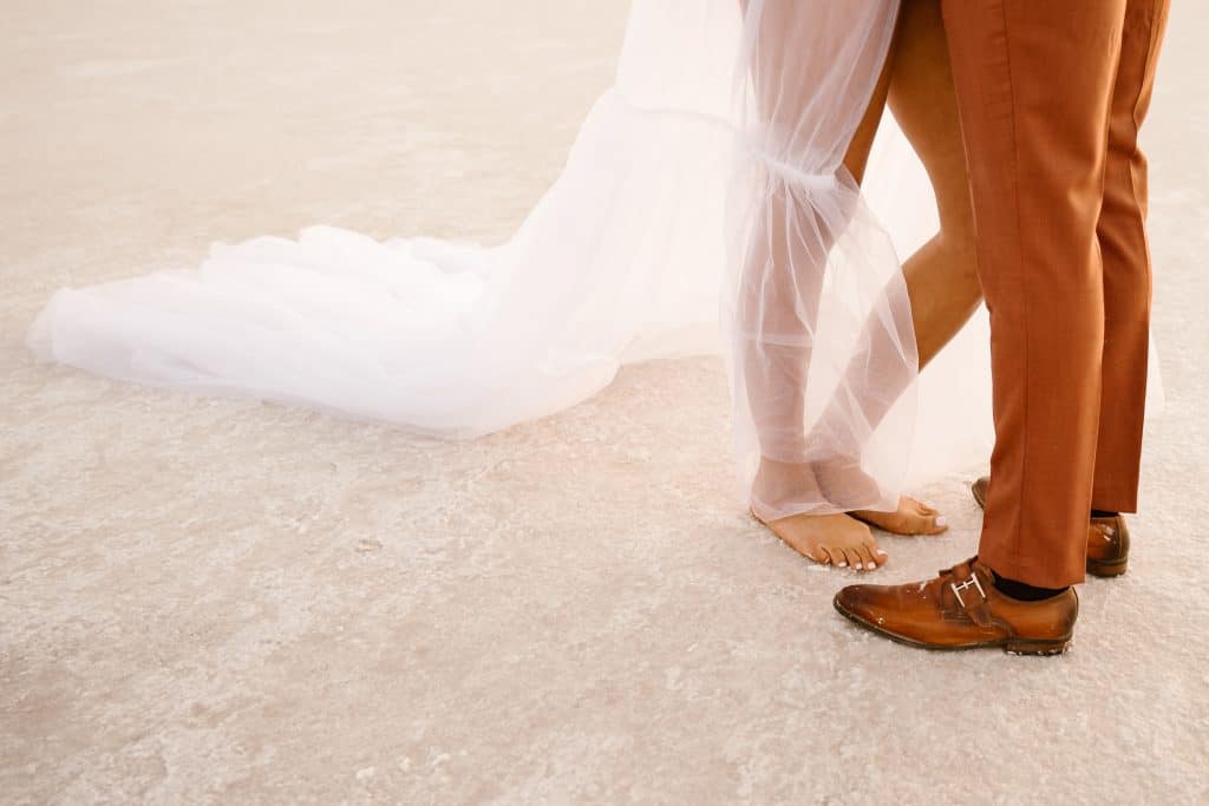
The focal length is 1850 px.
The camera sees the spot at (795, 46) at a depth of 2208 millimeters.
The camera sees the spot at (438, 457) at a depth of 2729 millimeters.
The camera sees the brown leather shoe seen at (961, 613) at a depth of 2218 millimeters.
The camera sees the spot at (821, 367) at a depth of 2428 millimeters.
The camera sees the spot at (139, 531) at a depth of 2528 millimeters.
